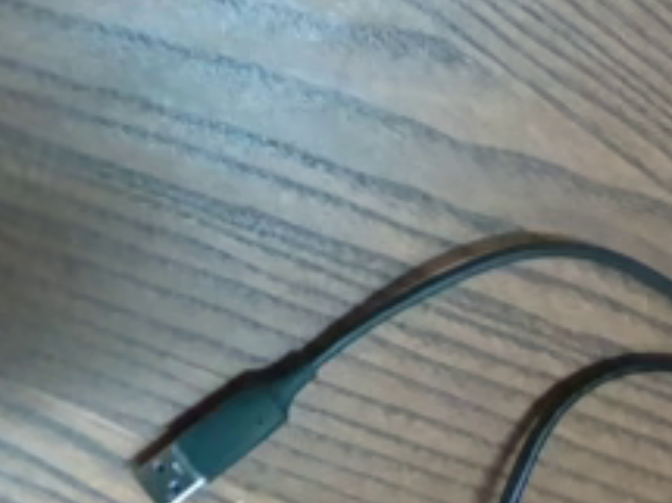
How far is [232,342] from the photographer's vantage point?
0.242 meters

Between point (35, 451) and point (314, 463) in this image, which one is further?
point (314, 463)

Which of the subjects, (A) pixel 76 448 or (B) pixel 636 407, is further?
(B) pixel 636 407

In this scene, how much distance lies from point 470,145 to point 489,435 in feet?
0.257

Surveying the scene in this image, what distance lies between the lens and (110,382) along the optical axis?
0.234m

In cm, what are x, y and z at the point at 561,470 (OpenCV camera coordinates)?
(6.2, 6.1, 28.4)

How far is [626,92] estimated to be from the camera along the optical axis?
26.3 centimetres

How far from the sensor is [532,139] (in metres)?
0.257

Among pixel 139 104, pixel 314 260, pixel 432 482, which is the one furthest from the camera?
pixel 432 482

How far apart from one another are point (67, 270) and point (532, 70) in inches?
4.80

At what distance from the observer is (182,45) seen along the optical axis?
0.223m

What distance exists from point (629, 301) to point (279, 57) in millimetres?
118

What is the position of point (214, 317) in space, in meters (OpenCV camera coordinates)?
(-0.029, 0.016, 0.240)

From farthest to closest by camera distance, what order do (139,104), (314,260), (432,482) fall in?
(432,482), (314,260), (139,104)

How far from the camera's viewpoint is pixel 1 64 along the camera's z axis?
211 millimetres

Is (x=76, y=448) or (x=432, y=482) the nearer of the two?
(x=76, y=448)

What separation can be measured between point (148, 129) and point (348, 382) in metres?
0.081

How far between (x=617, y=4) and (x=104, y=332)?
14.9 centimetres

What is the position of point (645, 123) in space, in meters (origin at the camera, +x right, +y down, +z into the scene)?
(0.079, -0.033, 0.268)

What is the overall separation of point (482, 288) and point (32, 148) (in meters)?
0.117

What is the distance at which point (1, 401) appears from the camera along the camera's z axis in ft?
0.743

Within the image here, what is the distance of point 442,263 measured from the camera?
25.7 cm

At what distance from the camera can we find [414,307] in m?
0.257
